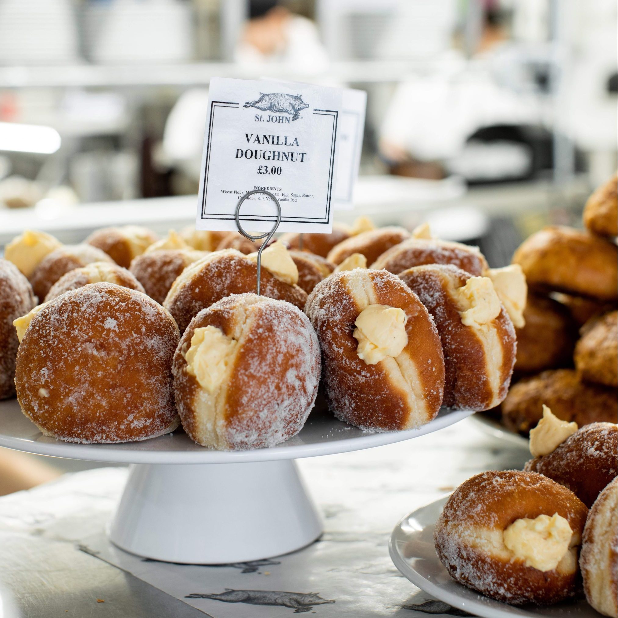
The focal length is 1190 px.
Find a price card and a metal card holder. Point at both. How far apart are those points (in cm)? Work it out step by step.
Price card: at (270, 155), depth ≈ 66.2 cm
Metal card holder: at (260, 236), depth ≈ 67.2 cm
Difference across the image ≈ 4.5 cm
Depth difference = 67.2 - 66.2 = 1.0 cm
Distance = √(difference across the image² + depth difference²) = √(4.5² + 1.0²) = 4.6 cm
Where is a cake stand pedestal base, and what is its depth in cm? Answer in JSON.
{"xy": [215, 513], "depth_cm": 70.1}
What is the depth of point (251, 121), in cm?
65.6
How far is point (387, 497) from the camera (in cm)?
79.4
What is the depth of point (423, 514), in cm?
68.0
